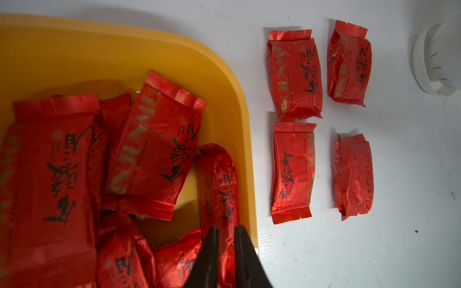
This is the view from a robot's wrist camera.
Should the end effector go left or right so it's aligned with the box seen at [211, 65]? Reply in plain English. For the box seen at [211, 65], it's left.
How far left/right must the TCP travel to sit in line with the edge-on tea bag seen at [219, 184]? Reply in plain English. That's 0.6 centimetres left.
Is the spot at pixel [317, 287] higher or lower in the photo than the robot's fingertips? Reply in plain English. In the photo, the spot at pixel [317, 287] appears lower than the robot's fingertips.
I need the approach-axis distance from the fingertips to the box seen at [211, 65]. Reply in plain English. 5.4 centimetres in the pointing direction.
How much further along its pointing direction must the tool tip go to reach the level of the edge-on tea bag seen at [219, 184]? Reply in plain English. Around 2.2 centimetres forward.
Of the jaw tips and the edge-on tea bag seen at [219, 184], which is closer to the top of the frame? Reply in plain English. The edge-on tea bag seen at [219, 184] is closer to the top edge than the jaw tips.
